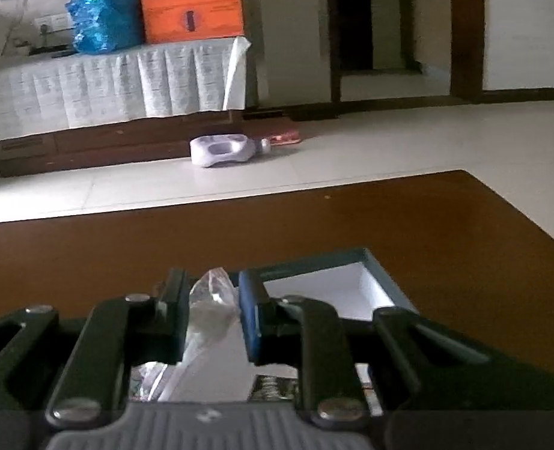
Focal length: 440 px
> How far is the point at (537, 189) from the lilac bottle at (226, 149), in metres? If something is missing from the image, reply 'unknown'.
~1.35 m
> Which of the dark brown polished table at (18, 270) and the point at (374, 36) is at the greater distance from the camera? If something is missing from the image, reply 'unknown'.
the point at (374, 36)
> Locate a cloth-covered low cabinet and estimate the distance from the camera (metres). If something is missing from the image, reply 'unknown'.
(109, 89), 1.78 m
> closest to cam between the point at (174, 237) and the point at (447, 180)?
the point at (174, 237)
